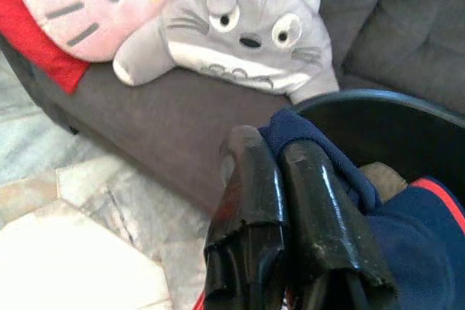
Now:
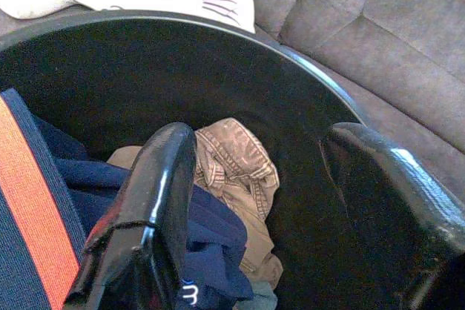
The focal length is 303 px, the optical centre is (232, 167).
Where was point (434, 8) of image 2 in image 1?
out of view
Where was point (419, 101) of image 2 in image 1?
out of view
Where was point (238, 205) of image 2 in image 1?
hidden
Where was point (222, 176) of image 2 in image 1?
hidden
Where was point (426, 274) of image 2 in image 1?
on the gripper
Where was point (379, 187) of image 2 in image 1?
on the gripper
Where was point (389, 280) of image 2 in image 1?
on the gripper
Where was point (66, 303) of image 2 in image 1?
on the gripper
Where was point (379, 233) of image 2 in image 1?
on the gripper
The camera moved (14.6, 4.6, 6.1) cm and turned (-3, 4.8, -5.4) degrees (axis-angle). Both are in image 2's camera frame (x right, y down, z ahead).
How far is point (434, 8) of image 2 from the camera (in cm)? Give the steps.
In image 1: out of view, so can't triangulate
Depth: about 64.6 cm
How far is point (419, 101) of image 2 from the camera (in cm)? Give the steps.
In image 1: out of view, so can't triangulate
Depth: about 71.2 cm
